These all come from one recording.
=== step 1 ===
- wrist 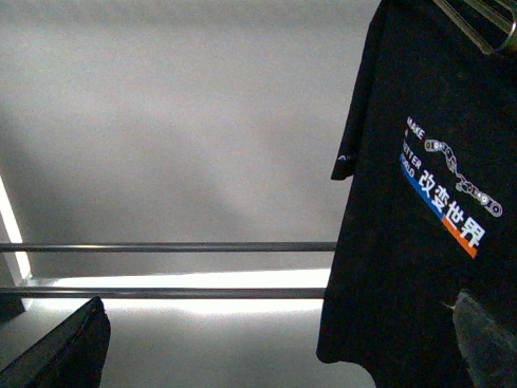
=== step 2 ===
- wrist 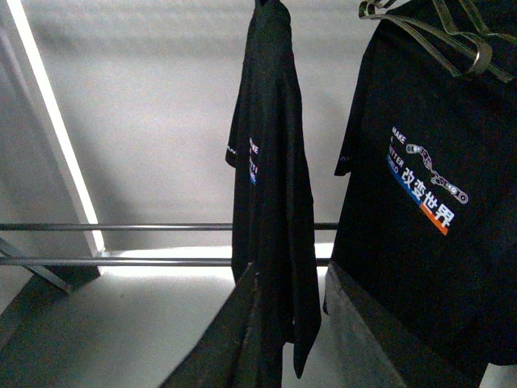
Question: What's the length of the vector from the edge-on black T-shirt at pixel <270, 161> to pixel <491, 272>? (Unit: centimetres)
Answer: 29.9 cm

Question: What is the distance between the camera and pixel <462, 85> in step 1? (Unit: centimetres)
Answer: 51.3 cm

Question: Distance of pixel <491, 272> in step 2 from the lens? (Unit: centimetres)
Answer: 38.0 cm

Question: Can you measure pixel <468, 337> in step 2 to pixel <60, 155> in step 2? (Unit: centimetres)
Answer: 151.4 cm

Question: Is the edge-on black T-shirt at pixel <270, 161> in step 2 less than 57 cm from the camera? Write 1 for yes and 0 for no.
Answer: 1

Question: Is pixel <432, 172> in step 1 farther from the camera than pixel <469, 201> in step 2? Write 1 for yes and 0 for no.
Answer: 1

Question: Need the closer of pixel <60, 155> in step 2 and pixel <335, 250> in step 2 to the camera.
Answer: Pixel <335, 250> in step 2

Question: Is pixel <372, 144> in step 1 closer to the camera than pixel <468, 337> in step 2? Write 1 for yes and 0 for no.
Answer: 0

